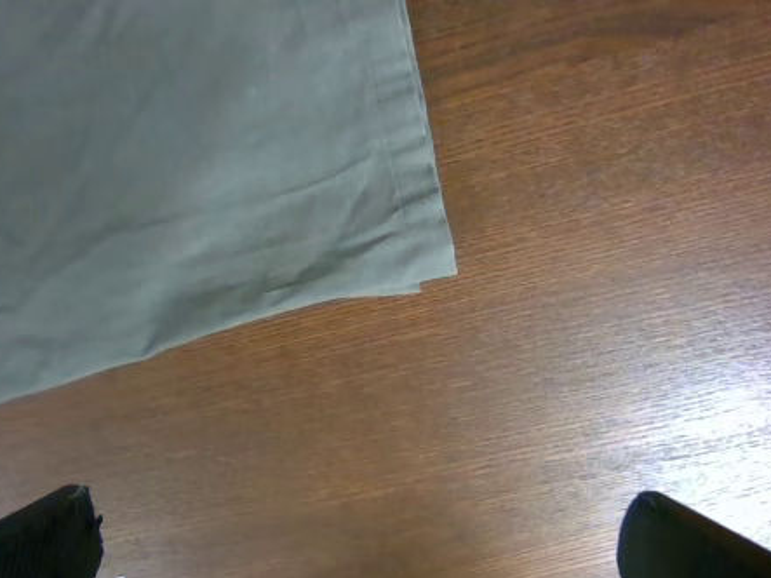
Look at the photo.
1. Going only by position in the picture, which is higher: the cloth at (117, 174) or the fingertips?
the cloth at (117, 174)
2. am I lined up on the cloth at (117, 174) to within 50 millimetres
no
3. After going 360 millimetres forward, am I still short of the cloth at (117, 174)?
no
